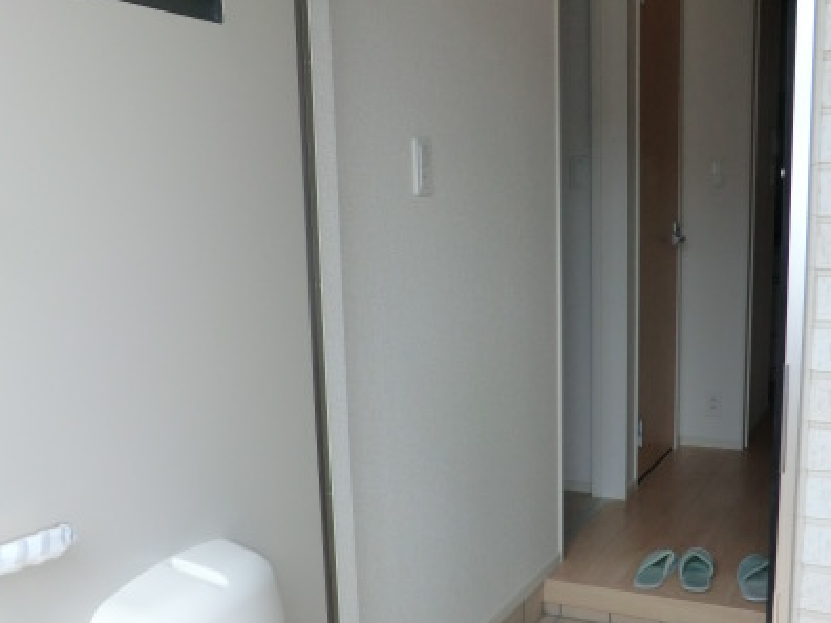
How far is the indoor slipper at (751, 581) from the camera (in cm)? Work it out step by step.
Edges: (754, 553), (752, 602)
True size across the line of sight ≈ 14.3 cm
Size in the image = sqrt((754 - 752)^2 + (602 - 553)^2) = 49 px
Focal length ≈ 930 px
Depth = focal length * true size / size in the image = 930 * 14.3 / 49 = 271.4 cm
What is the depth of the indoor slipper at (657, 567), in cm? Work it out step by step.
Edges: (670, 548), (639, 590)
True size across the line of sight ≈ 15.7 cm
Size in the image = sqrt((670 - 639)^2 + (590 - 548)^2) = 52 px
Depth = focal length * true size / size in the image = 930 * 15.7 / 52 = 280.8 cm
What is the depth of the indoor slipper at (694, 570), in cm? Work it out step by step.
Edges: (696, 547), (696, 593)
True size across the line of sight ≈ 13.9 cm
Size in the image = 593 - 547 = 46 px
Depth = focal length * true size / size in the image = 930 * 13.9 / 46 = 281.0 cm
